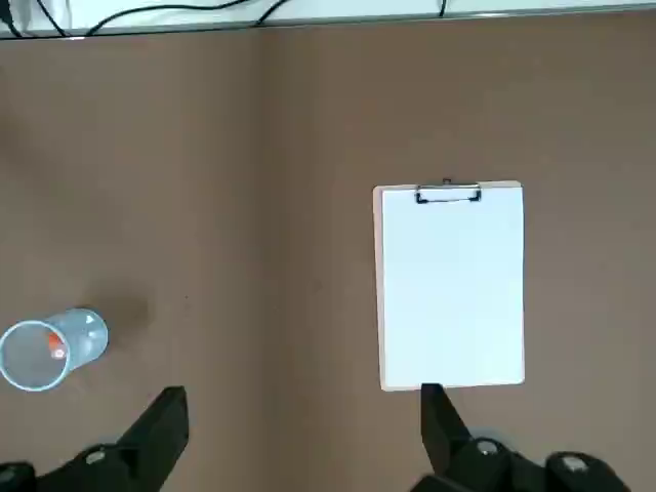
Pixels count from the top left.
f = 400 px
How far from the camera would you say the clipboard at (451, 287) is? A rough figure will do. 601 mm.
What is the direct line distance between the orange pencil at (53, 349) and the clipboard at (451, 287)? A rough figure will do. 574 mm.
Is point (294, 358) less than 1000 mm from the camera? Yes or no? Yes.
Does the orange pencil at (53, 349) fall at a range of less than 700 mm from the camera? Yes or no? Yes.
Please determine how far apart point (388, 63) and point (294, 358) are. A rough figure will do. 464 mm.
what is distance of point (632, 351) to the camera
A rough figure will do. 610 mm.
